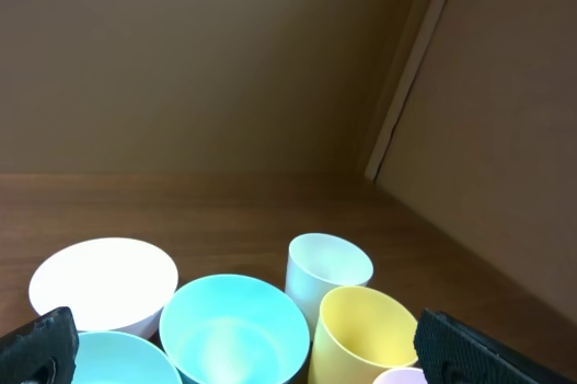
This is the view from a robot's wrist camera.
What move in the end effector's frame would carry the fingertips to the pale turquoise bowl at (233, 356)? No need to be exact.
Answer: Shift 2 centimeters to the left, 19 centimeters down and 15 centimeters forward.
